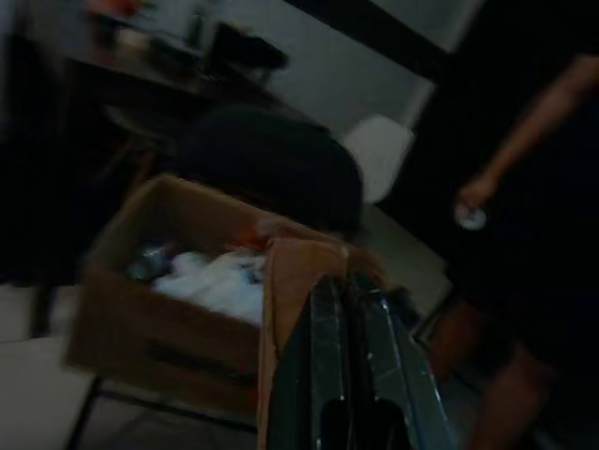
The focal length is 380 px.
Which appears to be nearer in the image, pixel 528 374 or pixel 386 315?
pixel 386 315

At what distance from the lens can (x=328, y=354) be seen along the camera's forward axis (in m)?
0.072

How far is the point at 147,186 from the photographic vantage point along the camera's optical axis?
0.529m

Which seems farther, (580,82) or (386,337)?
(580,82)

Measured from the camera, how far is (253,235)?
609mm

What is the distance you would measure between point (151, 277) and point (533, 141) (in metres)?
0.919

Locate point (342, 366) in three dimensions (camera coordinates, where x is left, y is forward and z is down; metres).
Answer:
(-0.006, 0.071, 0.025)

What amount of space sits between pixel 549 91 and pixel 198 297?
964 mm

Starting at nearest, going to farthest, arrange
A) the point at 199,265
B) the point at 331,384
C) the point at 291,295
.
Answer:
the point at 331,384 < the point at 291,295 < the point at 199,265

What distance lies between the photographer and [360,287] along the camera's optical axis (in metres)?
0.095

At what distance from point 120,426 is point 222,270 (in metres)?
0.621

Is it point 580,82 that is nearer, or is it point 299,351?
point 299,351

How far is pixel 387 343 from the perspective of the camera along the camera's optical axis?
75mm

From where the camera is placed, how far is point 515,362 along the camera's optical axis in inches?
37.07

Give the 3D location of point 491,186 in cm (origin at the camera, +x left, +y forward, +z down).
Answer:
(-46.6, 97.2, -10.5)

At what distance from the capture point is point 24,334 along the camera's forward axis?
0.968 meters

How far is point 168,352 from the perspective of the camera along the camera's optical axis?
1.378 ft

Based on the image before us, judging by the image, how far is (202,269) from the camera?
50.4 cm

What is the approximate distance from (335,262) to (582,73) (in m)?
1.078

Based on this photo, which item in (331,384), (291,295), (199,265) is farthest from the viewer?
(199,265)

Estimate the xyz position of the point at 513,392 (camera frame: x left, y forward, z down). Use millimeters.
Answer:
(-502, 940, 400)

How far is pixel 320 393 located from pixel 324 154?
2.708 ft

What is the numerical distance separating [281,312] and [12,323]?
116.4cm
